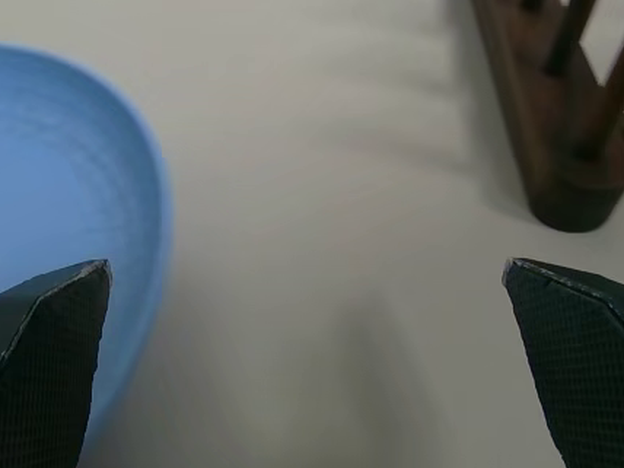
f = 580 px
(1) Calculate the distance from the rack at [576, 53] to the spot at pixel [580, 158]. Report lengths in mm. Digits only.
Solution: 49
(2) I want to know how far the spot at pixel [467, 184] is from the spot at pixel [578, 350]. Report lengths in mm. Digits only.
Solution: 96
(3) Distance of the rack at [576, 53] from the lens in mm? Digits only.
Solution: 190
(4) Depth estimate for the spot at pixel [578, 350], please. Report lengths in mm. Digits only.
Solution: 82
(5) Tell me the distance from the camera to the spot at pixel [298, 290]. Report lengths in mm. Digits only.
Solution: 146
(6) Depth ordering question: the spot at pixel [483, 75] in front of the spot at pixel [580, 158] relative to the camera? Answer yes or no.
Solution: No.
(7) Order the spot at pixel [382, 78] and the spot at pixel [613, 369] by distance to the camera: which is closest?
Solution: spot at pixel [613, 369]
